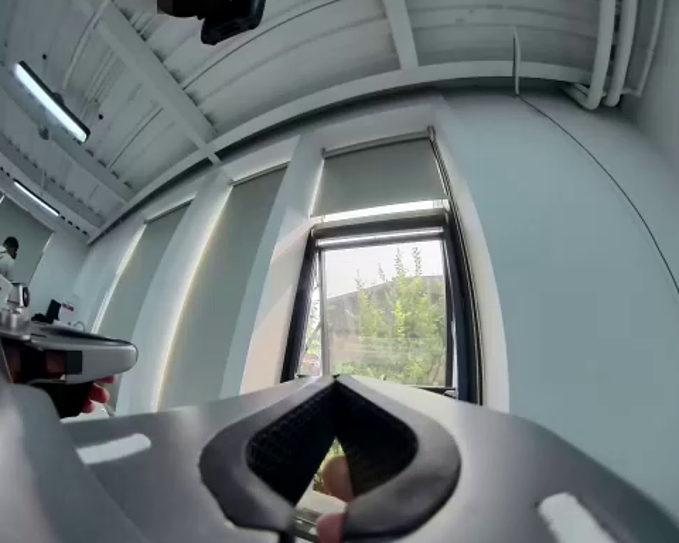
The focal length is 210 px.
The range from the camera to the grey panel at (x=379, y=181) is 113.5 centimeters.
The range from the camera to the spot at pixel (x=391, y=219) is 101.4 centimeters.
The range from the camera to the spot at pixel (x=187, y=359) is 103.7 centimeters.
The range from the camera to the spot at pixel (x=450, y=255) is 85.6 centimeters.
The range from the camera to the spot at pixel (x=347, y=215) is 112.7 centimeters.
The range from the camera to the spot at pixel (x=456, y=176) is 82.8 centimeters.
